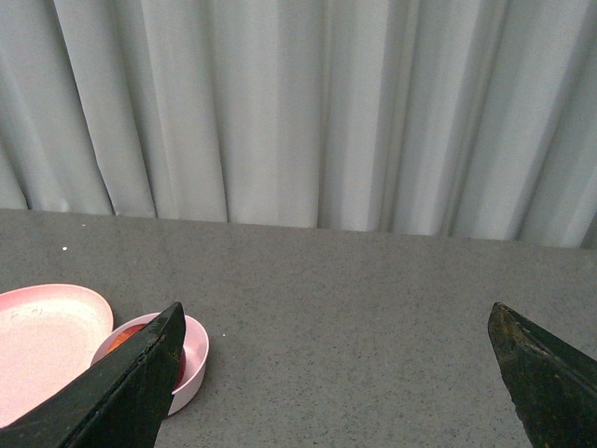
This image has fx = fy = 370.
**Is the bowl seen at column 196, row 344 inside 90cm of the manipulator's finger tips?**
yes

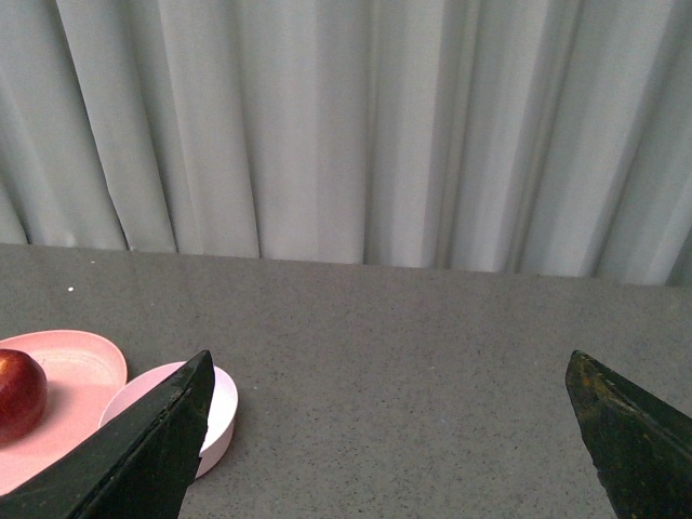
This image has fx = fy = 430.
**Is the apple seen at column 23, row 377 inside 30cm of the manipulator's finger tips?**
no

